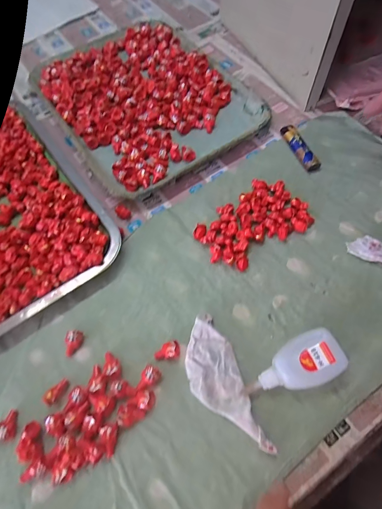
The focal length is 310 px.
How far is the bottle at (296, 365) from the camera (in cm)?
29.0
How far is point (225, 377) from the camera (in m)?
0.292
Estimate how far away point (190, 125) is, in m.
0.458
